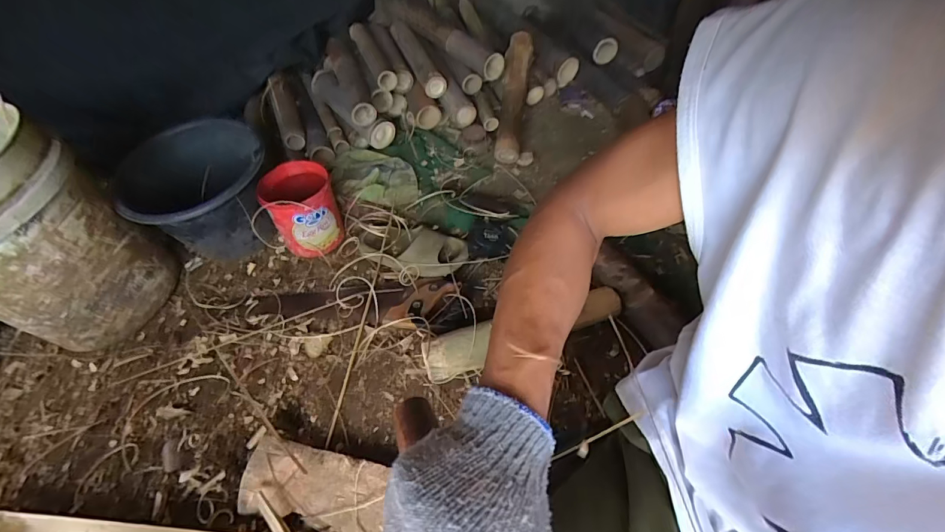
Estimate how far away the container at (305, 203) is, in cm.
92.2
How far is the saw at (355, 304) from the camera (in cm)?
85.7
